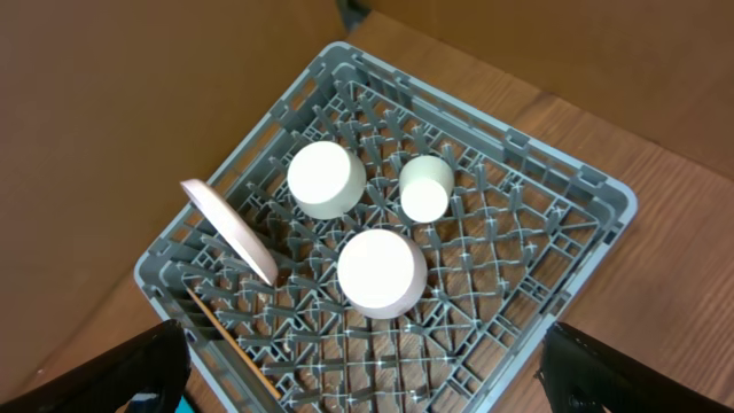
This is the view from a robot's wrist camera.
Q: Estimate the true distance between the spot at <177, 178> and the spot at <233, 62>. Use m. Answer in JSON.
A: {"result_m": 0.228}
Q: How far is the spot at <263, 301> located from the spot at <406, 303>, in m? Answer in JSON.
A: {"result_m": 0.249}
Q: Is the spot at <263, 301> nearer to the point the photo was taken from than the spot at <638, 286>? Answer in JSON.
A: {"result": false}
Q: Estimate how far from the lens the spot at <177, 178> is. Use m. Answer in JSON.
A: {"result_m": 0.665}
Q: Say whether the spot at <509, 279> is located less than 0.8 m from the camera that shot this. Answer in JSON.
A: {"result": true}
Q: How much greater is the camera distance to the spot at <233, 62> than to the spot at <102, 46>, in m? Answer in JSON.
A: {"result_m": 0.150}
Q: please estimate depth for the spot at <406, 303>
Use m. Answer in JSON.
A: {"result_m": 0.457}
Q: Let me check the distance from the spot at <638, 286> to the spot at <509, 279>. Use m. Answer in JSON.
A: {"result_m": 0.149}
